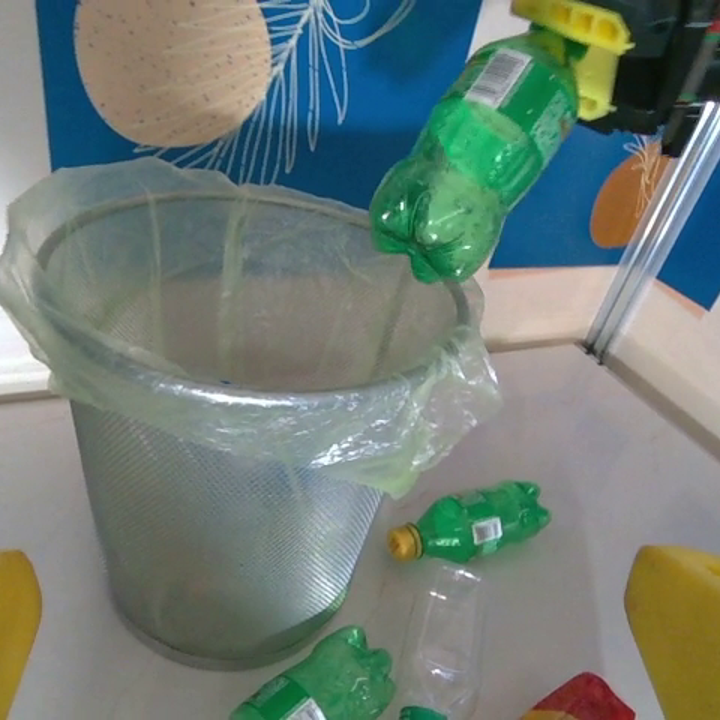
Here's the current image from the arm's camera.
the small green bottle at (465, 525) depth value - 522 mm
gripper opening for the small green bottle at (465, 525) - 53 mm
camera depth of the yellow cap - 517 mm
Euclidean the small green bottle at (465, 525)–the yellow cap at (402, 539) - 58 mm
